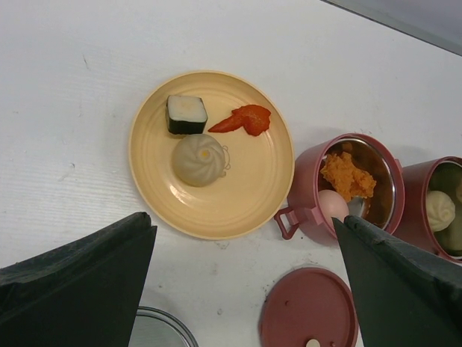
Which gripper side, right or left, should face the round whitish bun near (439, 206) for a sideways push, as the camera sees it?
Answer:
right
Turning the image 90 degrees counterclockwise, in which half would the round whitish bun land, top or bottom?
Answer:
top
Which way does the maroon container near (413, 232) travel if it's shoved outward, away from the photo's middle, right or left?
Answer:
right
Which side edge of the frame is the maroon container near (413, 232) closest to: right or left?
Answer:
right
